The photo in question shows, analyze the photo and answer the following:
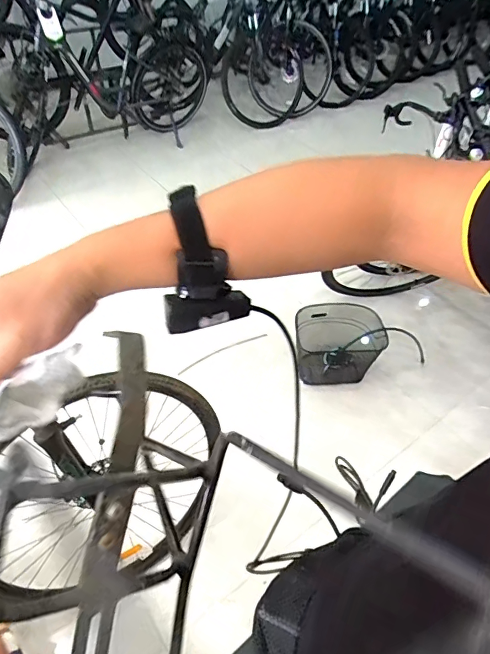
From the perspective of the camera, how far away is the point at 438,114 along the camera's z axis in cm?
230.9

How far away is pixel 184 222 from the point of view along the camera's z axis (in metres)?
0.310

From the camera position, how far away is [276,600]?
442mm

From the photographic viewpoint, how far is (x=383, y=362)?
1.891 meters

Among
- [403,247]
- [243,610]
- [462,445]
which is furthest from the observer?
[462,445]

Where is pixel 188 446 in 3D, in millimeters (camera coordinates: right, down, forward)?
(-163, 343, 1273)

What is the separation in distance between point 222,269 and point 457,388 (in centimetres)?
191.3

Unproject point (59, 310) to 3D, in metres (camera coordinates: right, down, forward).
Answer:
(-0.127, -0.012, 0.302)

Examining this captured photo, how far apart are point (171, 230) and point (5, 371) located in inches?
5.77

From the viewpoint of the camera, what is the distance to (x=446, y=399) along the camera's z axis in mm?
1882

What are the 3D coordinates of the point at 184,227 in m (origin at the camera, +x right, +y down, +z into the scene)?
(-0.042, -0.069, 0.310)

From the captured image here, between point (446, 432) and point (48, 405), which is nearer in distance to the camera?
point (48, 405)

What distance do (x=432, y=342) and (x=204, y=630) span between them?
1477 millimetres

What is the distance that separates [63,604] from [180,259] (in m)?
0.213

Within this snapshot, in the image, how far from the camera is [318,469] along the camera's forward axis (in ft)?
5.636

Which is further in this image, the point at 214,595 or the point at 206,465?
the point at 214,595

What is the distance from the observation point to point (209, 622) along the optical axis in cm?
123.8

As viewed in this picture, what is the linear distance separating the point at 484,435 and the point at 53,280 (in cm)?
188.7

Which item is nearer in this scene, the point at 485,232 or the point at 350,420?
the point at 485,232

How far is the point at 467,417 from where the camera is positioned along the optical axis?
183.4cm

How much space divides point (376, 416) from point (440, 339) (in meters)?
0.548

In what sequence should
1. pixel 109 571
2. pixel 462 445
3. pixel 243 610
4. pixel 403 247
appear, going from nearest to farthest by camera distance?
pixel 109 571 < pixel 403 247 < pixel 243 610 < pixel 462 445

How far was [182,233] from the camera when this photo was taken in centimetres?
30.9
